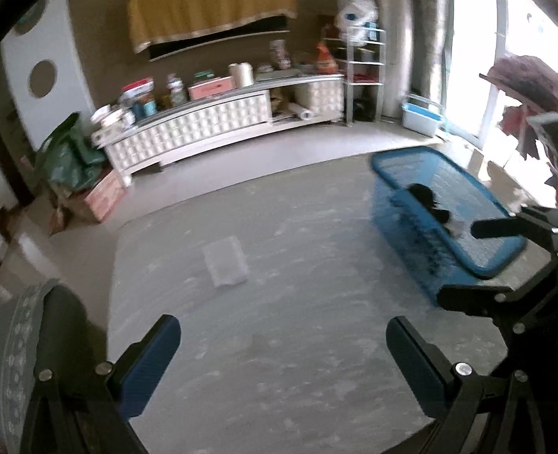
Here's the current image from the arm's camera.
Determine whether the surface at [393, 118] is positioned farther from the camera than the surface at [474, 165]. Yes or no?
yes
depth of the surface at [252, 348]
29.3cm
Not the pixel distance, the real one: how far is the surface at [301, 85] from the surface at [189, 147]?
90.9cm
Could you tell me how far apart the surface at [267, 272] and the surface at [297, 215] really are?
13.6cm
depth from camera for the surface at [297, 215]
46.0cm
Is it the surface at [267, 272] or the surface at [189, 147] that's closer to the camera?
the surface at [267, 272]
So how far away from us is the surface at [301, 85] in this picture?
156.1cm
